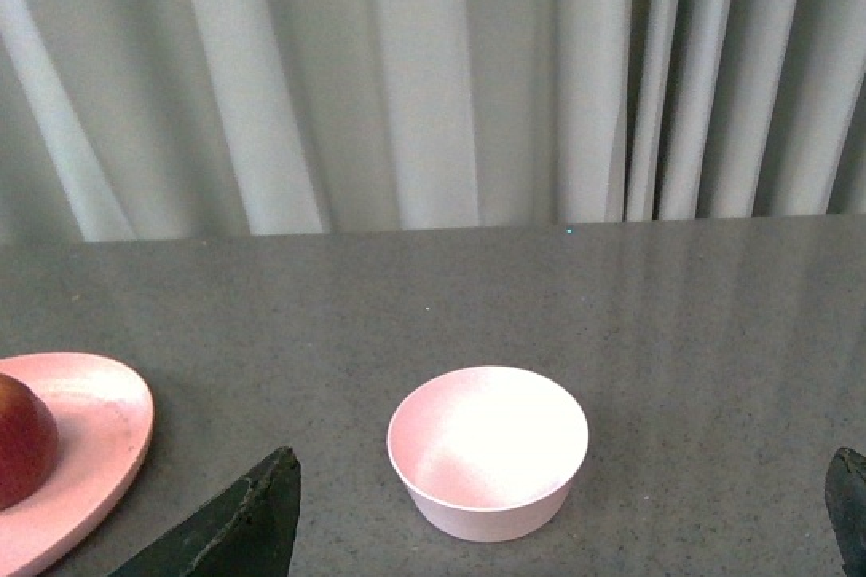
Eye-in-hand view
so is the bowl near x=487, y=443 left of the tool tip or what
Answer in JSON.
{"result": true}
How far to the left or right of where the gripper is pointing is the apple near x=26, y=419? Use meters. Answer in JSON. Use signs: + is right.
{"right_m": -0.301}
find the forward offset of the bowl near x=487, y=443 from the fingertips along the gripper's axis
Use meters. Answer in JSON.
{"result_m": 0.259}
